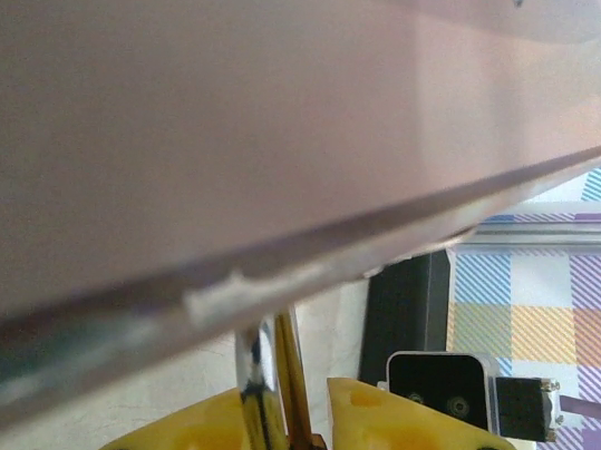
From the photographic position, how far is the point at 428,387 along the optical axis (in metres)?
0.182

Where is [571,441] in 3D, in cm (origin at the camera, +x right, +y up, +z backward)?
(38.0, -30.4, -60.2)

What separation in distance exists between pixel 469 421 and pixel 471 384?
0.55 inches

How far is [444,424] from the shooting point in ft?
0.226

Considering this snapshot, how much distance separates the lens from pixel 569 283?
69.6 centimetres

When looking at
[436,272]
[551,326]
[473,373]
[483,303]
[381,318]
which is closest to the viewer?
[473,373]

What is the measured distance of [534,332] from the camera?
0.683 m

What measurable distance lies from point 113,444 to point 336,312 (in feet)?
1.134

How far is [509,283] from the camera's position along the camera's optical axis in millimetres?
729

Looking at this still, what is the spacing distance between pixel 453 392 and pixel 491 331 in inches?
23.38

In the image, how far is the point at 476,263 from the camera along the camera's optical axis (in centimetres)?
76.4

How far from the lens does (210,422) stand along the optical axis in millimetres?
70

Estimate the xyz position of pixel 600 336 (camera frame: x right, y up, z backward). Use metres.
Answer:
(0.449, -0.168, -0.647)

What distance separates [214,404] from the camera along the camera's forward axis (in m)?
0.076

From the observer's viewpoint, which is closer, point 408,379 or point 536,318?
point 408,379

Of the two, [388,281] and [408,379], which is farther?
[388,281]

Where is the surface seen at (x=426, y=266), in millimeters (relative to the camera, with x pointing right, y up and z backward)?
(141, -47, -491)

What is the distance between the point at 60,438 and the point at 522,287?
2.393 ft

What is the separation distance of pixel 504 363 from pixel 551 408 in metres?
0.576

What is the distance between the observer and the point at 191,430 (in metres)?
0.069

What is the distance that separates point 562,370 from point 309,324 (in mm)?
508

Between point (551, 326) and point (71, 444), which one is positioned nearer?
point (71, 444)

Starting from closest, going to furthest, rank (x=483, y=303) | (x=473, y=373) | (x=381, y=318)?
1. (x=473, y=373)
2. (x=381, y=318)
3. (x=483, y=303)
